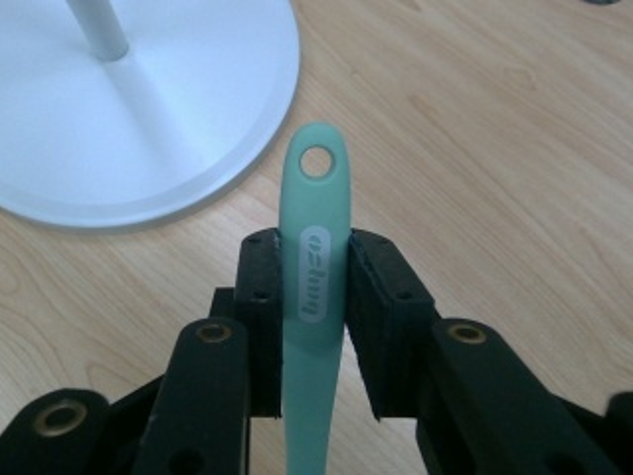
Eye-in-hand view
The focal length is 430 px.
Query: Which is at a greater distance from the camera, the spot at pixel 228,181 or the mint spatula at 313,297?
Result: Looks like the spot at pixel 228,181.
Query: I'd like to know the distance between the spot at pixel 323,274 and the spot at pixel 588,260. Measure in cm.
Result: Straight line: 19.6 centimeters.
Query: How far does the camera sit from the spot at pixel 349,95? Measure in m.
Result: 0.249 meters.
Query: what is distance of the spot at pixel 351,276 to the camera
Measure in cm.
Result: Its depth is about 10.0 centimeters.
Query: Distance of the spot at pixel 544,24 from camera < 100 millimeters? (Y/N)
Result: N
